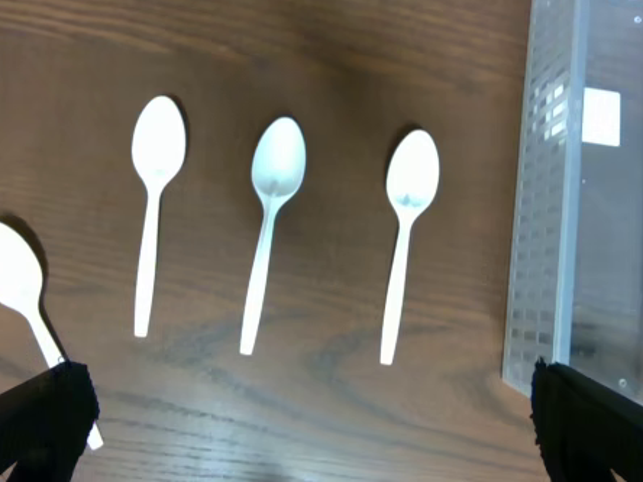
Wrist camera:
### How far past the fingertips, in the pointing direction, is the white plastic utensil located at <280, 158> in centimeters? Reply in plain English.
25cm forward.

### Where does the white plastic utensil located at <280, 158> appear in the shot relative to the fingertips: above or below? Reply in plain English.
The white plastic utensil located at <280, 158> appears above the fingertips in the shot.

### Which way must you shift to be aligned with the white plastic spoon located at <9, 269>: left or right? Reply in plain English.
left

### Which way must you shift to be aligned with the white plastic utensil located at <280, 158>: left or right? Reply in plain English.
Should be left.

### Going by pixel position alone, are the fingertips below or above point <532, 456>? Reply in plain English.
The fingertips appear above point <532, 456> in the camera image.

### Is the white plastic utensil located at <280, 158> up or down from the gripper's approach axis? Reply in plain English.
Move down.

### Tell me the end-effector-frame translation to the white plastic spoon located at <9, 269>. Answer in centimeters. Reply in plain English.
The gripper should go 20cm left, 10cm down and 20cm forward.

